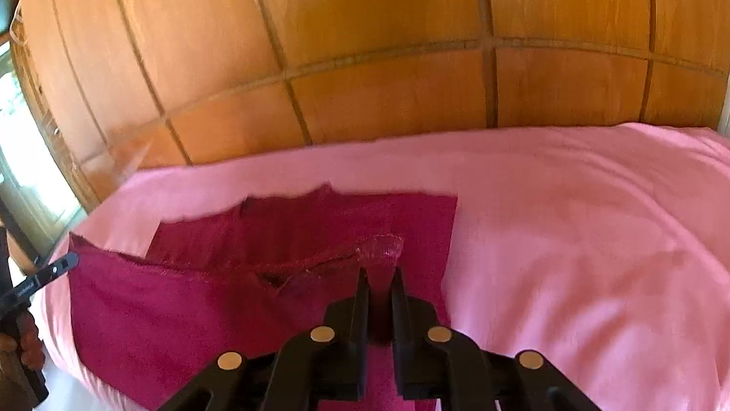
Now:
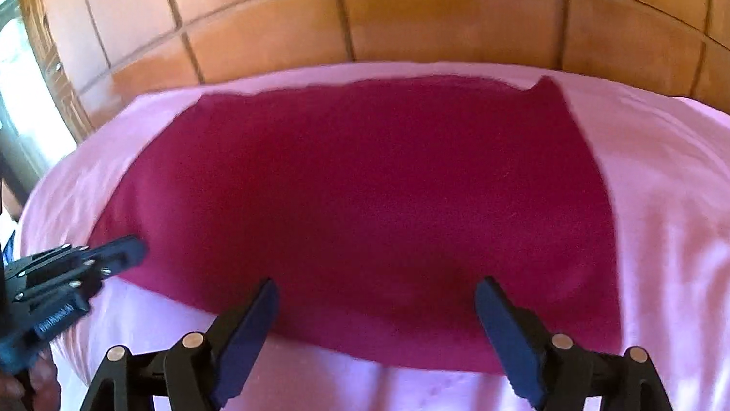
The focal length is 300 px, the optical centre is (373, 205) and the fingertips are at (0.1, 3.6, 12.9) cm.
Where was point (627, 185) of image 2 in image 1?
[510, 260]
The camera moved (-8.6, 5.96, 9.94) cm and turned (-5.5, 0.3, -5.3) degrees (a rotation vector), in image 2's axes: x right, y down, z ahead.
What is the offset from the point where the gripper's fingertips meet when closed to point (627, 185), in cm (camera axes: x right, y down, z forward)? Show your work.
Same point in image 1: (510, 260)
Lens distortion: too large to triangulate
Depth ≈ 18.2 cm
Right of the camera ≈ 21.2 cm
Down from the camera ≈ -1.7 cm
From the fingertips = (right, down, depth) - fingertips = (21.2, -1.7, 18.2) - (0.1, 3.6, 12.9) = (21.1, -5.3, 5.3) cm
Between the fingers? no
